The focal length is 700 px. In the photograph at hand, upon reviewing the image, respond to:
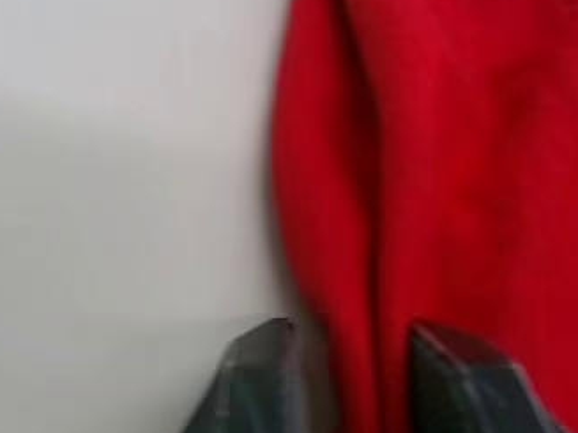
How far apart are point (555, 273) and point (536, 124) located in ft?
0.092

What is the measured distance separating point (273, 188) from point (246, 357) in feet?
0.135

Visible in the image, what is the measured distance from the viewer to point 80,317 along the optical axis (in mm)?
93

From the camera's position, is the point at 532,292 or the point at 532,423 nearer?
the point at 532,423

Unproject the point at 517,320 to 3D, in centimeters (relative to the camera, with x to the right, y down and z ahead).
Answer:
(3.4, 1.6, 10.4)

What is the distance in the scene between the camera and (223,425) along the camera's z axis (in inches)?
2.60

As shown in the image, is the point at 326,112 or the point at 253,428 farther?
the point at 326,112

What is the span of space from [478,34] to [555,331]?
6.3cm

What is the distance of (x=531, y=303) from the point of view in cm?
10.7

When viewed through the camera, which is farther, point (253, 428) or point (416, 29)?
point (416, 29)

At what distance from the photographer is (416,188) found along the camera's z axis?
0.105 metres

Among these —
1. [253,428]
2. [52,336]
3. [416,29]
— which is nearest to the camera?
[253,428]

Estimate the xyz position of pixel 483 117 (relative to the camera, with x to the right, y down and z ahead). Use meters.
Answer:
(0.034, -0.017, 0.126)

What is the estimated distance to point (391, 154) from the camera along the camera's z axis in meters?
0.107

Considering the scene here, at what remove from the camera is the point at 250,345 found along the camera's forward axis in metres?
0.079

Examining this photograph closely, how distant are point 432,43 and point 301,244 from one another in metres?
0.048

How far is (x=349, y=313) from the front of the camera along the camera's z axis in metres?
0.092

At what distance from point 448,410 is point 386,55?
0.220 feet

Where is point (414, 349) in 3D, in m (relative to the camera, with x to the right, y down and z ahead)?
(0.015, 0.016, 0.084)

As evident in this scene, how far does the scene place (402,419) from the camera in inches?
3.22

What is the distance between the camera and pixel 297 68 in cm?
12.2

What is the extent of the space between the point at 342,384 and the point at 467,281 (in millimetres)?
31

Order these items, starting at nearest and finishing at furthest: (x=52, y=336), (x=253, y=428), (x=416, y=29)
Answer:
(x=253, y=428), (x=52, y=336), (x=416, y=29)
